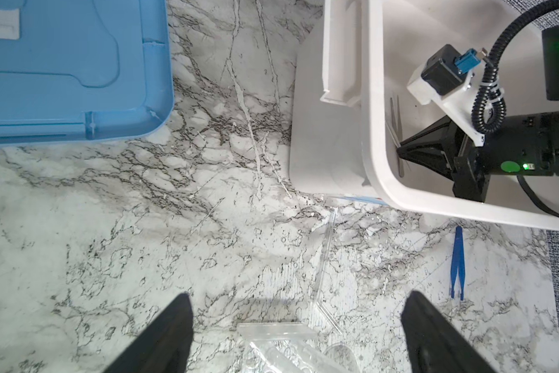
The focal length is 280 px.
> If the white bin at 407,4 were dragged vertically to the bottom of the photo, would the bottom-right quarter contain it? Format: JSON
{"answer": "yes"}
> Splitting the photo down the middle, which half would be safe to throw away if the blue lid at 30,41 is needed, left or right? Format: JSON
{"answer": "right"}
